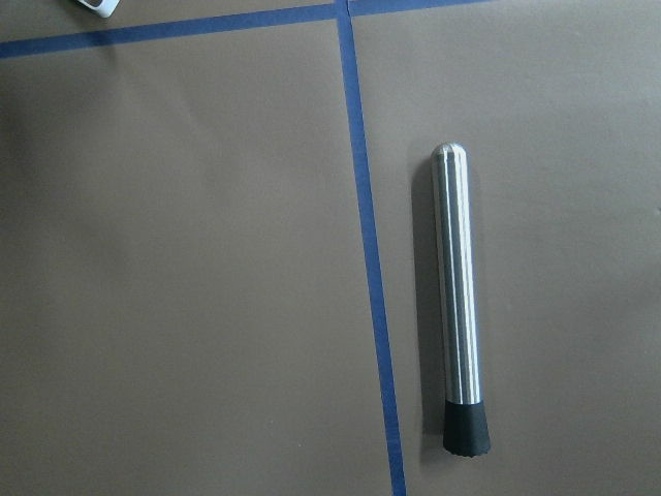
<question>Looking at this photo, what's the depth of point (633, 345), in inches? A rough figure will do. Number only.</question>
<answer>14</answer>
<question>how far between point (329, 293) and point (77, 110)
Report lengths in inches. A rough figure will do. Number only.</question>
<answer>8</answer>
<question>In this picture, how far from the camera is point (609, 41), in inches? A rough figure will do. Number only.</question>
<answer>13</answer>
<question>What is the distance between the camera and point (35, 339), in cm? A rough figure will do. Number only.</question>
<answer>33</answer>
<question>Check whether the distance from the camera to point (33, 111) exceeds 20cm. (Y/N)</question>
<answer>Y.</answer>
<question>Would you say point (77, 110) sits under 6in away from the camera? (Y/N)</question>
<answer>N.</answer>
